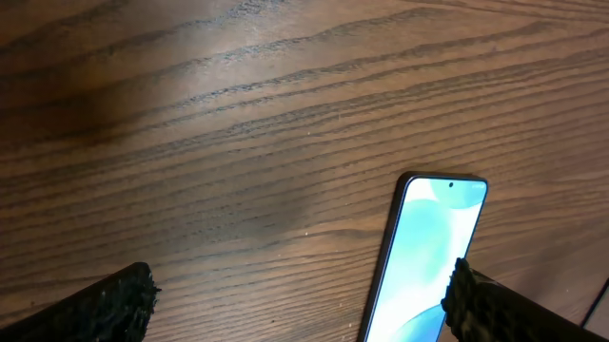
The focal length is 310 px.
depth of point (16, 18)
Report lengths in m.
Approximately 0.105 meters
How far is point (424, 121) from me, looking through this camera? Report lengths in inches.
Approximately 7.4 inches
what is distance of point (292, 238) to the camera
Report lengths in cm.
Approximately 17.5 centimeters
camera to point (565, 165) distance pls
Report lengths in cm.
Approximately 26.3 centimeters
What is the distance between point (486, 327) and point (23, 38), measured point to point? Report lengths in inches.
Approximately 6.8 inches
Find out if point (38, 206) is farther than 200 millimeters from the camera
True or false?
False
